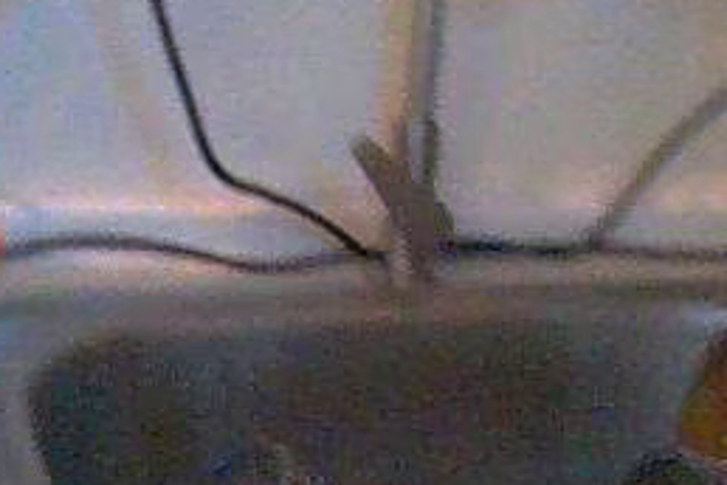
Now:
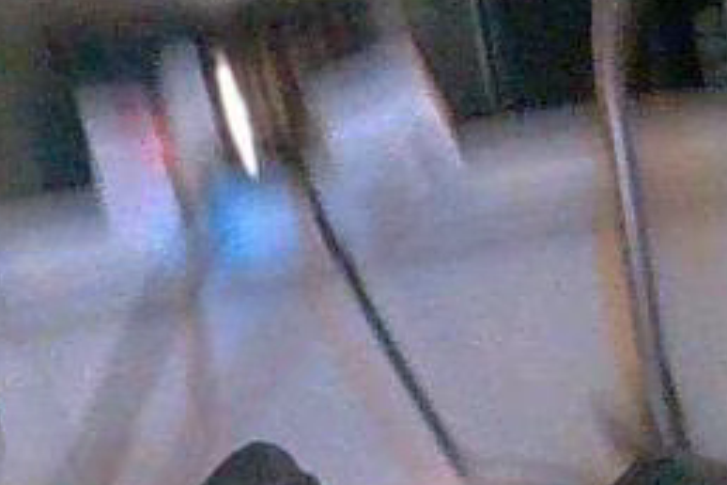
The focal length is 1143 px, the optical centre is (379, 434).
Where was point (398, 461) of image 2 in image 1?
[133, 119]
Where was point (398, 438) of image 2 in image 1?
[138, 95]
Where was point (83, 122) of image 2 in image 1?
out of view
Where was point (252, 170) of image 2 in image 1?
out of view
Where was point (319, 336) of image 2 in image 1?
out of view
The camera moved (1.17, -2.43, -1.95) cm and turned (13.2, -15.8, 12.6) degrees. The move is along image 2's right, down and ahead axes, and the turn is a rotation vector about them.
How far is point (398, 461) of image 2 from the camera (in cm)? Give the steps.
In image 1: (133, 119)
Lens distortion: small
Without the rotation = (133, 119) rotated by (-13.2, 15.8, -12.6) degrees = (423, 417)
Shift in y = 417 − 461 = -44 px
Pixels from centre = 417 − 434 = -17 px
Depth = (focal length × move down − pixels from centre × move ahead) ÷ shift = (1143 × (-2.43) − (-17) × (-1.95)) ÷ (-44) = (-2777.49 − 33.15) ÷ (-44) = -2810.64 ÷ (-44) = 63.9 cm
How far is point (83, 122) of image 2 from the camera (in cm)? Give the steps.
In image 1: out of view, so can't triangulate
Depth ≈ 65.7 cm
